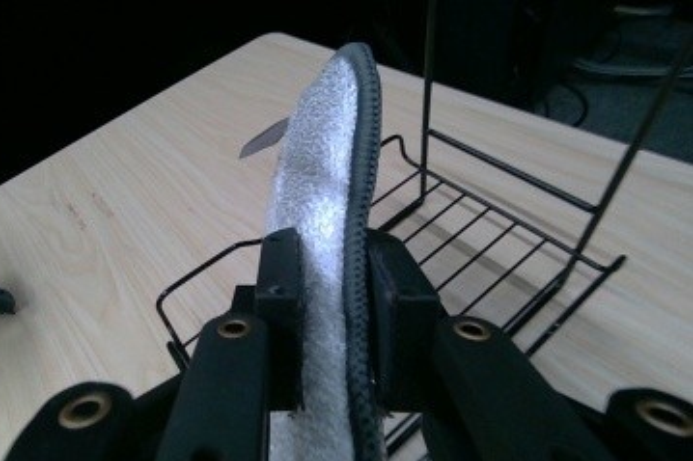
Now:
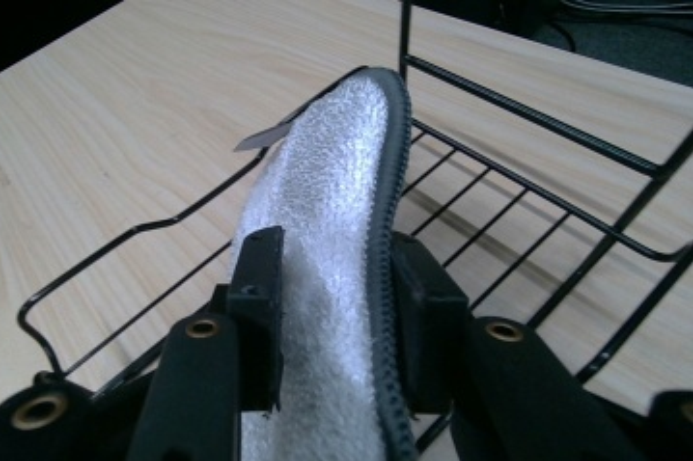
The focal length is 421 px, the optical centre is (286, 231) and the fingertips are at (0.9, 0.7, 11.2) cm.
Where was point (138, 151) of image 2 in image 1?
[215, 192]
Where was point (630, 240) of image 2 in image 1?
[586, 258]
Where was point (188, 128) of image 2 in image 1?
[254, 175]
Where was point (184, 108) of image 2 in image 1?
[250, 160]
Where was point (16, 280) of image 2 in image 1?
[125, 288]
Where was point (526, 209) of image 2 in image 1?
[514, 237]
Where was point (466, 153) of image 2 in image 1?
[471, 197]
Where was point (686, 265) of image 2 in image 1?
[611, 271]
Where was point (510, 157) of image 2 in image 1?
[506, 200]
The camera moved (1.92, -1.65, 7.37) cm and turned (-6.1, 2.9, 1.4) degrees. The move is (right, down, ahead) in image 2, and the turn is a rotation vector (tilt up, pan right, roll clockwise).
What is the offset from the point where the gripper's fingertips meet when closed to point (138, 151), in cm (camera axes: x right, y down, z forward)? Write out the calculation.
In image 1: (215, 192)
Lens distortion: small
Corrected for the turn = (215, 192) rotated by (6.1, -2.9, -1.4) degrees = (190, 148)
Shift in x = 190 - 138 = 52 px
Pixels from centre = 190 - 286 = -96 px
Depth = (focal length · move right - pixels from centre · move ahead) / shift = (421 · 1.92 - (-96) · 7.37) / 52 = (808.32 - (-707.52)) / 52 = 1515.84 / 52 = 29.2 cm
Right of the camera = (x - centre x) · depth / focal length = (138 - 286) · 29.2 / 421 = -10.3 cm
Down from the camera = (y - centre y) · depth / focal length = (151 - 231) · 29.2 / 421 = -5.5 cm
From the fingertips = (right, down, depth) - fingertips = (-10.3, -5.5, 29.2) - (0.9, 0.7, 11.2) = (-11.2, -6.2, 18.0) cm
Would the fingertips close on that exact spot? no
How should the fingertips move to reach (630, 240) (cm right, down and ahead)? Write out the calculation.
In image 1: (586, 258)
Lens distortion: small
Corrected for the turn = (586, 258) rotated by (6.1, -2.9, -1.4) degrees = (555, 206)
Shift in x = 555 - 630 = -75 px
Pixels from centre = 555 - 286 = 269 px
Depth = (focal length · move right - pixels from centre · move ahead) / shift = (421 · 1.92 - 269 · 7.37) / (-75) = (808.32 - 1982.53) / (-75) = -1174.21 / (-75) = 15.7 cm
Right of the camera ≈ 13.0 cm
Down from the camera ≈ 0.3 cm
From the fingertips = (right, down, depth) - fingertips = (13.0, 0.3, 15.7) - (0.9, 0.7, 11.2) = (12.1, -0.4, 4.5) cm
Would the fingertips close on that exact spot? no
